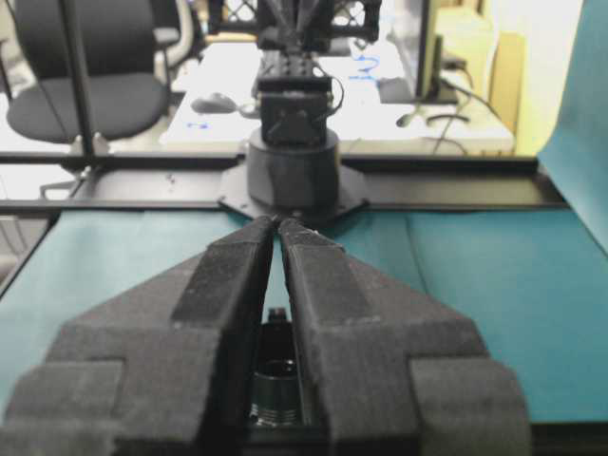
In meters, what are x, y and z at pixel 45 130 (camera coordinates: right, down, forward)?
(-0.643, -0.268, 1.555)

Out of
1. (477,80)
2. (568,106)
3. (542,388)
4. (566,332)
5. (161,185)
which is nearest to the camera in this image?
(542,388)

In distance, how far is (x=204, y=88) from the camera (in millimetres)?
1227

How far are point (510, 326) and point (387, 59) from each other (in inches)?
39.84

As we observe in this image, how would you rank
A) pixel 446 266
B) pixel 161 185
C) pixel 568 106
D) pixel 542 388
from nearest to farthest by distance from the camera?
pixel 542 388
pixel 446 266
pixel 568 106
pixel 161 185

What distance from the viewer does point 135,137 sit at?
1.604 metres

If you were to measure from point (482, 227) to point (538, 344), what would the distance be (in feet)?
0.627

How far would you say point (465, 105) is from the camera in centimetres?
116.5

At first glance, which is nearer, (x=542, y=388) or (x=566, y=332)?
(x=542, y=388)

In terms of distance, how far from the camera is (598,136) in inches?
24.91

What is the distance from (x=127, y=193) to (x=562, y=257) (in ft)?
1.647

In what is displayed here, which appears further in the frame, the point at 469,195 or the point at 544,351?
the point at 469,195

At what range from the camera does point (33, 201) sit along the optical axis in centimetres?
71.4

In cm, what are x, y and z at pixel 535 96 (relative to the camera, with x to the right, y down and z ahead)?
(69.3, -41.4, 181.9)

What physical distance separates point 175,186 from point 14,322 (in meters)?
0.293

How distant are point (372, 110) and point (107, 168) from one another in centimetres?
50.4

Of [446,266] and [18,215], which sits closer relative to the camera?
[446,266]

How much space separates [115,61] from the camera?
1812 mm

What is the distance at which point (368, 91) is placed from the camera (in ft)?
3.967

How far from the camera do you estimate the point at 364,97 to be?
117.4cm

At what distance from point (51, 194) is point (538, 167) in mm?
638

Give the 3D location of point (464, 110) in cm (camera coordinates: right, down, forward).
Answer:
(30.3, -23.3, 114.2)

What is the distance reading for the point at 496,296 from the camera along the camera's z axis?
1.835ft
